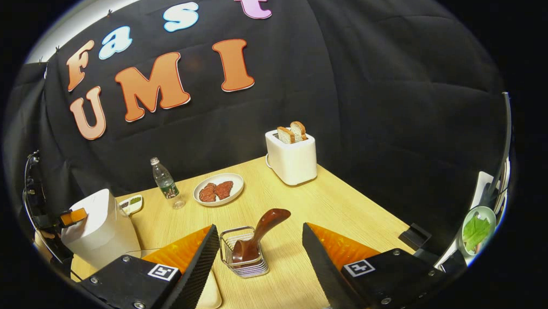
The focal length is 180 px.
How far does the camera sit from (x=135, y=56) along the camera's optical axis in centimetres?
50.8

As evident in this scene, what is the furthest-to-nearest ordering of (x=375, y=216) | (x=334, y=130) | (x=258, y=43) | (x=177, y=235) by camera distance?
(x=334, y=130) → (x=258, y=43) → (x=177, y=235) → (x=375, y=216)

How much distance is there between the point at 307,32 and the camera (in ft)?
2.43

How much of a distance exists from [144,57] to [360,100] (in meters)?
1.10

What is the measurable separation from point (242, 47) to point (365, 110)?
2.294 feet

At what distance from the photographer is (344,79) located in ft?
2.62

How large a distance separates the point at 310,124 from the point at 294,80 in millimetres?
291

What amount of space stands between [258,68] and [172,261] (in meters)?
0.88

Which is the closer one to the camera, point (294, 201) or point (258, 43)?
point (294, 201)

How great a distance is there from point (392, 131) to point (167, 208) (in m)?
1.03

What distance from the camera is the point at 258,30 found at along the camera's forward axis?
67.8 cm

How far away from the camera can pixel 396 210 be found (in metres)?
0.72

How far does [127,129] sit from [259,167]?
0.70 meters

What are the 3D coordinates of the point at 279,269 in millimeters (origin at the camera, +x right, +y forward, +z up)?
(19, 292, -273)

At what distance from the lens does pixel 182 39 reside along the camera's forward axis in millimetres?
571

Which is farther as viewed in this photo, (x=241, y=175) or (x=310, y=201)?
(x=241, y=175)

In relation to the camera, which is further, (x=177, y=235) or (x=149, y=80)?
(x=149, y=80)

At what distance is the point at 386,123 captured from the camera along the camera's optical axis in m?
0.68

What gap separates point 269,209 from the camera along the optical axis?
49.5 centimetres

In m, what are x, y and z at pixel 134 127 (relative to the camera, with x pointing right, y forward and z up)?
(-0.678, 0.643, 0.150)

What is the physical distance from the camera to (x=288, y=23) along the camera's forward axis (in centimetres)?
69.2

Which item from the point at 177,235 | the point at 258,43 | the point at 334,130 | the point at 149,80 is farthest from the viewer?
the point at 334,130

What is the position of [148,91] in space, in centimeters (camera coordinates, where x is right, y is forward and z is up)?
(-57.8, 60.9, 33.3)
